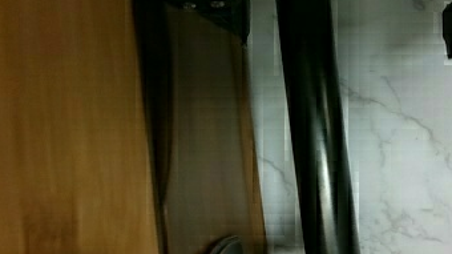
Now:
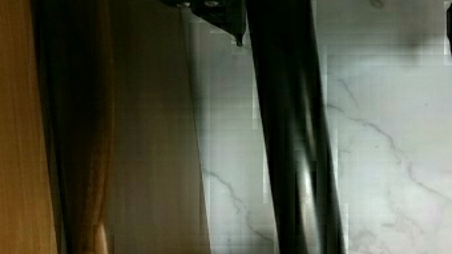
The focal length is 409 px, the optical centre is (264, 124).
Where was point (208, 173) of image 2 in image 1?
[261, 160]
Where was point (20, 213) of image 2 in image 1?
[130, 192]
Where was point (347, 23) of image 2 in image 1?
[390, 24]
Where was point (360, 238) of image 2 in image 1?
[400, 221]
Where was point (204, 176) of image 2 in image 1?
[259, 162]
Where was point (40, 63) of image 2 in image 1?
[142, 82]
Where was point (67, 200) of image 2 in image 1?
[161, 183]
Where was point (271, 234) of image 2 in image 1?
hidden
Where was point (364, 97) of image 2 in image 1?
[406, 93]
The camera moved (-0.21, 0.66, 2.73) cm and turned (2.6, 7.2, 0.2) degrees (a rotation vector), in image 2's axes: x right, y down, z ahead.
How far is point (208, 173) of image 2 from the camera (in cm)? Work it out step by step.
In image 1: (261, 160)
Lens distortion: small
Corrected for the turn = (261, 160) rotated by (-2.6, -7.2, -0.2) degrees = (209, 179)
Parallax in y = 179 - 173 = 6 px, too small to triangulate
Estimated depth ≈ 21.7 cm
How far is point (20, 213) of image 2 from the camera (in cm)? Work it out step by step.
In image 1: (130, 192)
Lens distortion: small
Corrected for the turn = (130, 192) rotated by (-2.6, -7.2, -0.2) degrees = (69, 216)
Parallax in x = 69 - 20 = 49 px
Pixels from centre = 69 - 264 = -195 px
Depth = (focal length × move right - pixels from centre × move ahead) / parallax = (409 × (-0.21) - (-195) × 2.73) / 49 = (-85.89 - (-532.35)) / 49 = 446.46 / 49 = 9.1 cm
